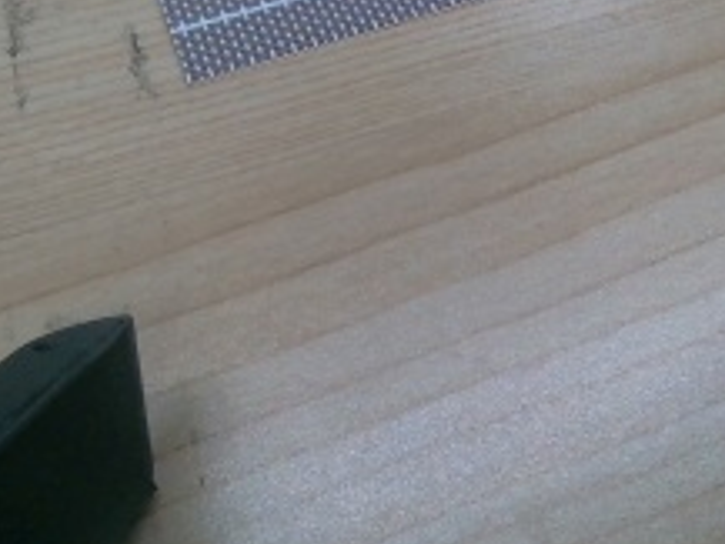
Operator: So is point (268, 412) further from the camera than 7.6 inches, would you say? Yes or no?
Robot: No.
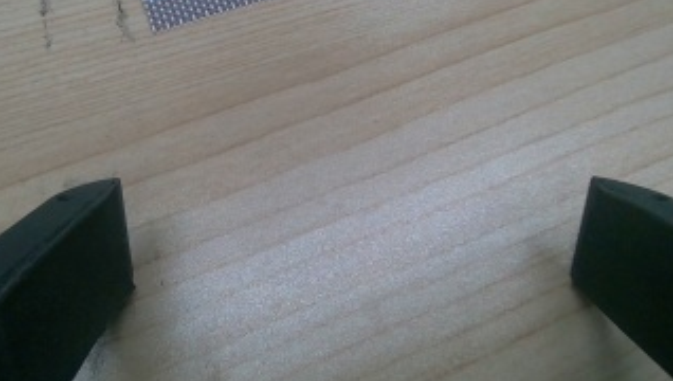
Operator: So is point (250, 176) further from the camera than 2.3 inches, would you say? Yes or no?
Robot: Yes.
